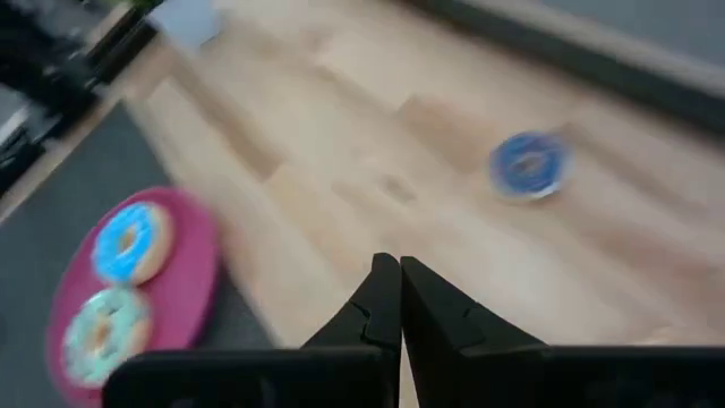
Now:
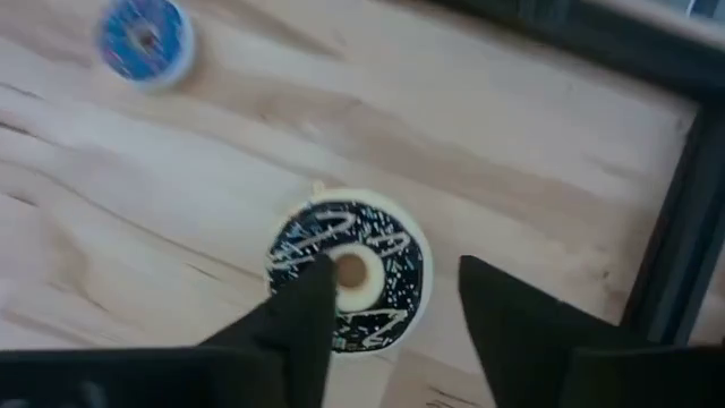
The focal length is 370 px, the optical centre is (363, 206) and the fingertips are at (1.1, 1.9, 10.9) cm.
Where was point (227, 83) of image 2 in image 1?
[578, 212]
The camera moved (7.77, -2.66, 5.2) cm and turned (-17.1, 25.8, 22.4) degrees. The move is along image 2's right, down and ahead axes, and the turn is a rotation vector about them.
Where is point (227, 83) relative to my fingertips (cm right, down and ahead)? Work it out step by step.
In image 1: (578, 212)
Lens distortion: small
Without the rotation = (578, 212) rotated by (17.1, -25.8, -22.4) degrees = (367, 59)
Disparity in x = 367 - 227 = 140 px
Pixels from centre = 367 - 363 = 4 px
Depth = (focal length × move right - pixels from centre × move ahead) / disparity = (370 × 7.77 - 4 × 5.2) / 140 = (2874.9 - 20.8) / 140 = 2854.1 / 140 = 20.4 cm
Right of the camera = (x - centre x) × depth / focal length = (227 - 363) × 20.4 / 370 = -7.5 cm
Down from the camera = (y - centre y) × depth / focal length = (83 - 206) × 20.4 / 370 = -6.8 cm
From the fingertips = (right, down, depth) - fingertips = (-7.5, -6.8, 20.4) - (1.1, 1.9, 10.9) = (-8.6, -8.7, 9.5) cm
Between the fingers? no
